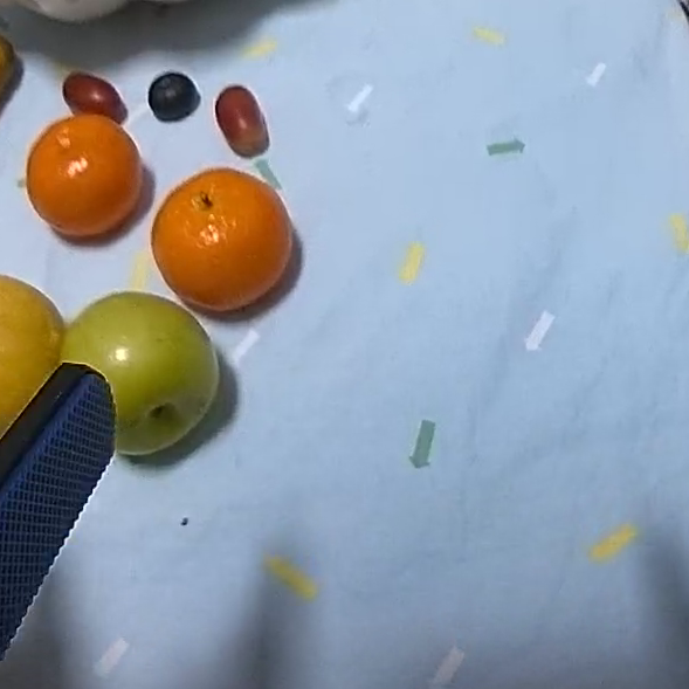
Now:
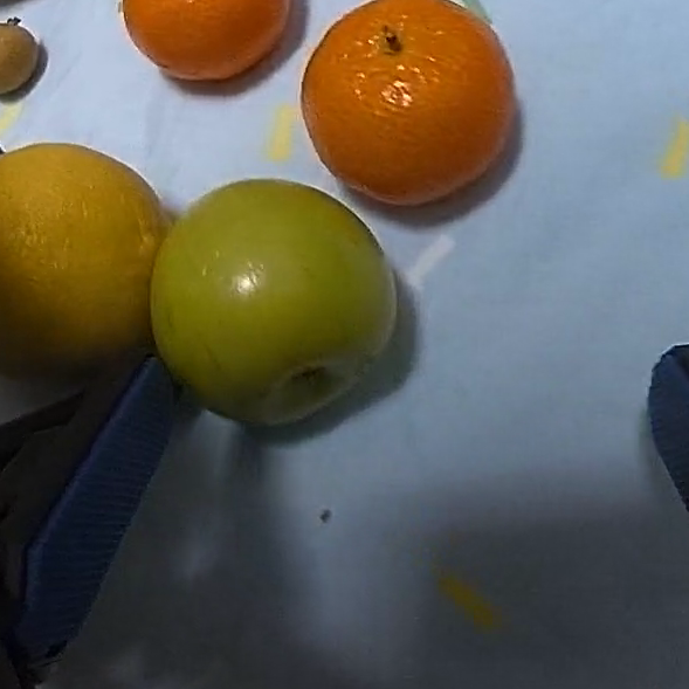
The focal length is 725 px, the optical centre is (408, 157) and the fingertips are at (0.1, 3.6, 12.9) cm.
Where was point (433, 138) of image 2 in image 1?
[235, 262]
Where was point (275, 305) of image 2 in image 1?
[138, 363]
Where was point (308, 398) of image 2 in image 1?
[164, 433]
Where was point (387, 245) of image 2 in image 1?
[213, 335]
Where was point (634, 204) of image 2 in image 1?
[382, 299]
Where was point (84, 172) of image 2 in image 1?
[10, 289]
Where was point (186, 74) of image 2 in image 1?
[72, 231]
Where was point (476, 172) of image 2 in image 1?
[269, 285]
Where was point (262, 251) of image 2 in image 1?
[128, 327]
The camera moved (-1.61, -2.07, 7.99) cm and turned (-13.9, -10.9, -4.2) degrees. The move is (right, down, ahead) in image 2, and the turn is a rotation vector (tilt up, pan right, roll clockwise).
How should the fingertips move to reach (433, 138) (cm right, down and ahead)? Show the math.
In image 1: (235, 262)
Lens distortion: small
With the camera's turn undone = (235, 262) rotated by (13.9, 10.9, 4.2) degrees = (376, 77)
Shift in y = 77 - 138 = -61 px
Pixels from centre = 77 - 157 = -80 px
Depth = (focal length * move down - pixels from centre * move ahead) / shift = (725 * (-2.07) - (-80) * 7.99) / (-61) = (-1500.75 - (-639.2)) / (-61) = -861.55 / (-61) = 14.1 cm
Right of the camera = (x - centre x) * depth / focal length = (433 - 408) * 14.1 / 725 = 0.5 cm
Down from the camera = (y - centre y) * depth / focal length = (138 - 157) * 14.1 / 725 = -0.4 cm
Offset = (right, down, depth) - fingertips = (0.5, -0.4, 14.1) - (0.1, 3.6, 12.9) = (0.4, -4.0, 1.2) cm
If I closed now, would that point be between the fingertips? no
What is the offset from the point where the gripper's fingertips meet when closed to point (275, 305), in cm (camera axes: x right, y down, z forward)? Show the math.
In image 1: (138, 363)
Lens distortion: too large to triangulate
Depth: about 12.0 cm
Right of the camera = (x - centre x) * depth / focal length = (275 - 408) * 12.0 / 725 = -2.2 cm
Down from the camera = (y - centre y) * depth / focal length = (305 - 157) * 12.0 / 725 = 2.4 cm
Offset = (right, down, depth) - fingertips = (-2.2, 2.4, 12.0) - (0.1, 3.6, 12.9) = (-2.3, -1.2, -0.9) cm
If I closed now, would that point be between the fingertips? maybe
